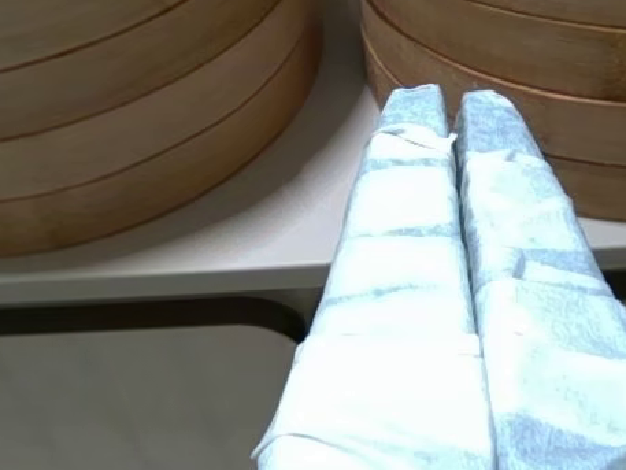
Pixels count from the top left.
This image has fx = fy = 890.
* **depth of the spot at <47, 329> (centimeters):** 39
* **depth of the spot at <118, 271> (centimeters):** 36
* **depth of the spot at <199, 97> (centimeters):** 35
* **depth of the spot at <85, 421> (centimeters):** 43
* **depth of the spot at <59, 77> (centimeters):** 32
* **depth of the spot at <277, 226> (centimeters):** 36
